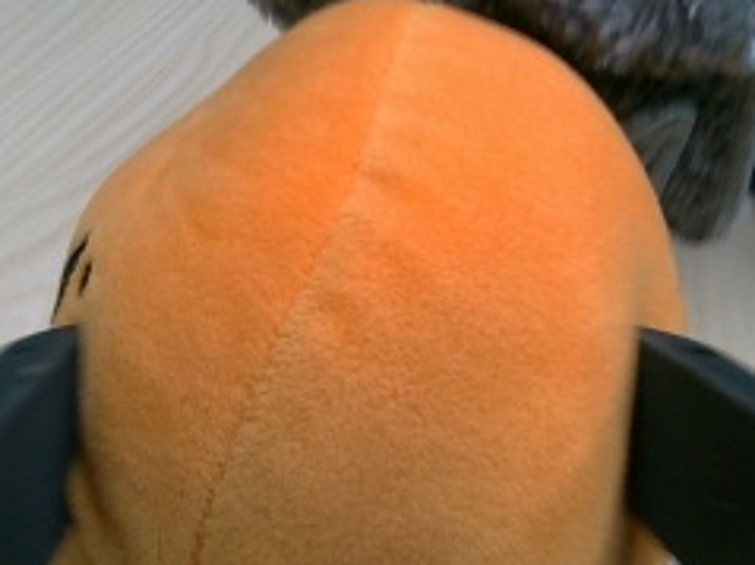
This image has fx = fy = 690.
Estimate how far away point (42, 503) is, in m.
0.073
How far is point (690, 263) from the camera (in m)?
0.252
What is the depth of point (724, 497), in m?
0.071
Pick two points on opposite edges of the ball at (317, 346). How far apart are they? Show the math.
True span ~ 6.6 cm
Edge pixels: (83, 344), (632, 351)
Span in pixels = sqrt((632 - 83)**2 + (351 - 344)**2) = 549 px
